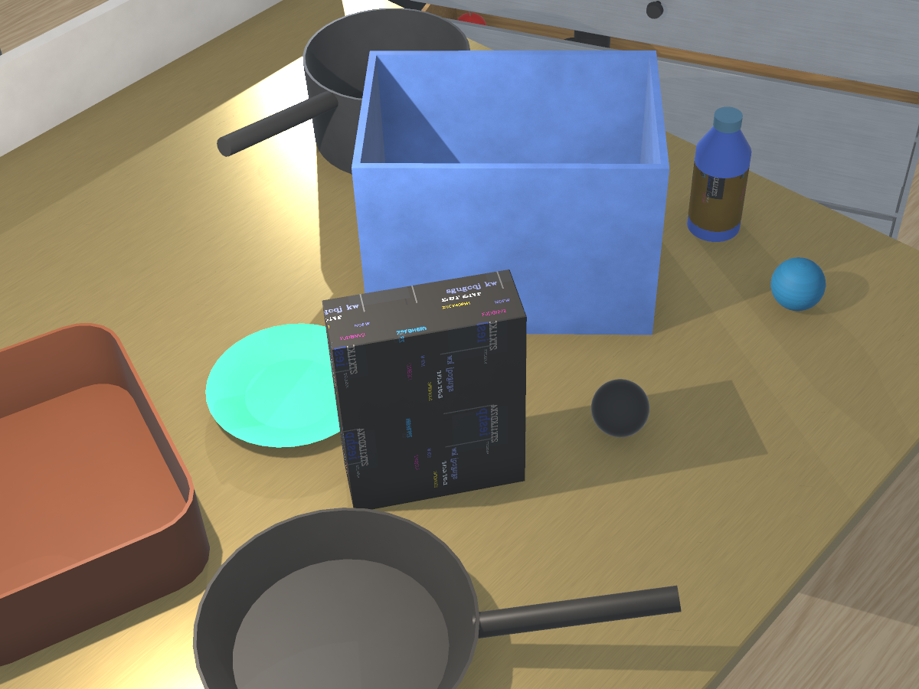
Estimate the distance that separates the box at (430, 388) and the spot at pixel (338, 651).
0.24 metres
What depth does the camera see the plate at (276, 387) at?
1.38 metres
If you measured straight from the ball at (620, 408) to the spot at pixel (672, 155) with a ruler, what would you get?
0.47 metres
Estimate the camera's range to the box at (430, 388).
1.17 metres
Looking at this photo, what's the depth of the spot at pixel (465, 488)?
1.27 metres
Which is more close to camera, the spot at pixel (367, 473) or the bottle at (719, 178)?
the spot at pixel (367, 473)
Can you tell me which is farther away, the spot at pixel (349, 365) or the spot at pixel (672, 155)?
the spot at pixel (672, 155)
